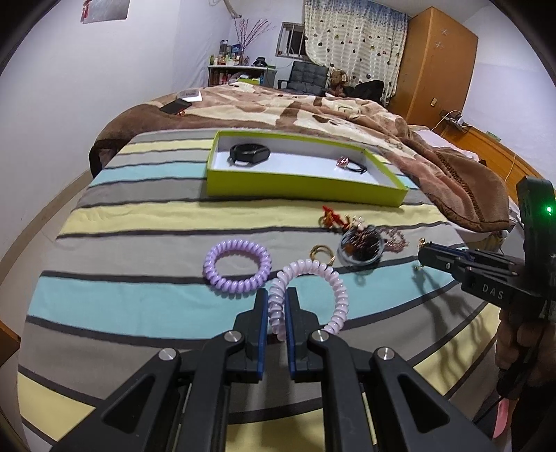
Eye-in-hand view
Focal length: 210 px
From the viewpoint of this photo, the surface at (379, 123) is 104.3 centimeters away.
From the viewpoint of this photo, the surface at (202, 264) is 16.7 centimeters away.
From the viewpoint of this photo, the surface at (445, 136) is 133.4 centimeters away.
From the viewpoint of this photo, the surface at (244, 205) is 22.8 centimeters away.
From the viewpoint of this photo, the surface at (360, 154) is 37.2 centimeters away.
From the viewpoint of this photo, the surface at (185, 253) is 17.0 centimeters away.
